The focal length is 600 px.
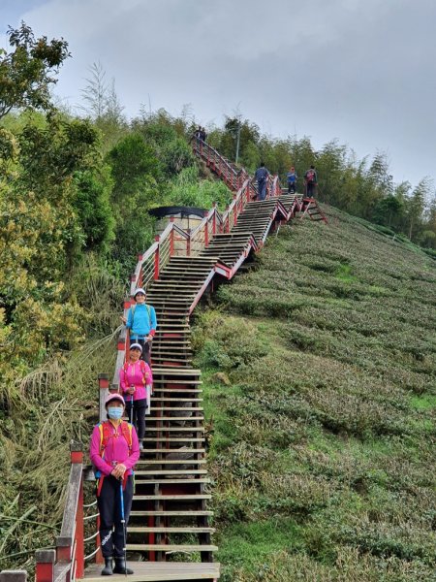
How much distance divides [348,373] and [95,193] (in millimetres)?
7151

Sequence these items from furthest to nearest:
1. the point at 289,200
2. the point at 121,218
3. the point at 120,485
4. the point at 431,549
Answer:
the point at 289,200 > the point at 121,218 > the point at 431,549 > the point at 120,485

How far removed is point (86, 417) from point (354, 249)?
1921 centimetres

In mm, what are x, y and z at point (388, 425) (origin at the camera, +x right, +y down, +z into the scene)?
(2916, 2302, 10273)

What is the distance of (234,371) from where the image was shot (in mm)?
11891

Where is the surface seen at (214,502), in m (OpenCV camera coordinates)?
(-0.04, 2.80, 7.92)

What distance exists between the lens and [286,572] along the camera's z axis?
20.8ft

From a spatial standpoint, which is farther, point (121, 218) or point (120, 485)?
point (121, 218)

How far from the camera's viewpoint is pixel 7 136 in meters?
7.61

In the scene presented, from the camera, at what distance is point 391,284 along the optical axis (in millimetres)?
21922

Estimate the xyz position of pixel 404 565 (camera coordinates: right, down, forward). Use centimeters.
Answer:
(201, 295, 646)

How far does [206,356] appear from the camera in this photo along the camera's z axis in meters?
12.5

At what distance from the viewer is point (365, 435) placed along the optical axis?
1012 cm

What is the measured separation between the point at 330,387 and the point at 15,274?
271 inches

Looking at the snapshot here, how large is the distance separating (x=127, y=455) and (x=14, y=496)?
3.51 m

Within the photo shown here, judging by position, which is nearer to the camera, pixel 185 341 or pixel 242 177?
pixel 185 341

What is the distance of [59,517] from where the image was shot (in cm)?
787

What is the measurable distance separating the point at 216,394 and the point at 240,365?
132 cm

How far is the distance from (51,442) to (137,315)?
2383mm

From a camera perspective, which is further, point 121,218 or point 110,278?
point 121,218

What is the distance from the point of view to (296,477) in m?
8.35

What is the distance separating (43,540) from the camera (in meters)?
7.37

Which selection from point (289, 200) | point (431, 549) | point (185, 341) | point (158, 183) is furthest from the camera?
point (289, 200)
